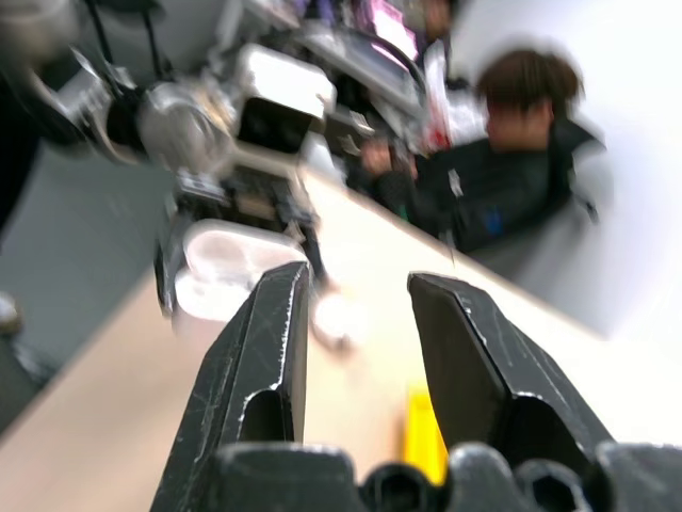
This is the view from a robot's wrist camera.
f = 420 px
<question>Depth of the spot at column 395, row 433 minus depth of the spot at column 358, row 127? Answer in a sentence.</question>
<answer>The extra depth of the spot at column 395, row 433 over the spot at column 358, row 127 is 150 millimeters.</answer>
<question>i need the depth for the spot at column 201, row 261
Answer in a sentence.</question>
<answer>Looking through the camera, the spot at column 201, row 261 is about 167 millimeters away.</answer>
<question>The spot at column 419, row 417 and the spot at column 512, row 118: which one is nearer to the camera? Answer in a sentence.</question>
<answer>In the comparison between the spot at column 419, row 417 and the spot at column 512, row 118, the closer to the camera is the spot at column 419, row 417.</answer>
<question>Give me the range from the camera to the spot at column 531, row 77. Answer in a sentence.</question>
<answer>Measured from the camera, the spot at column 531, row 77 is 904 millimeters away.</answer>
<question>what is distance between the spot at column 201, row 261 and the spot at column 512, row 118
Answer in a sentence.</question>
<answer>A string stretched from the spot at column 201, row 261 to the spot at column 512, row 118 would measure 971 millimeters.</answer>
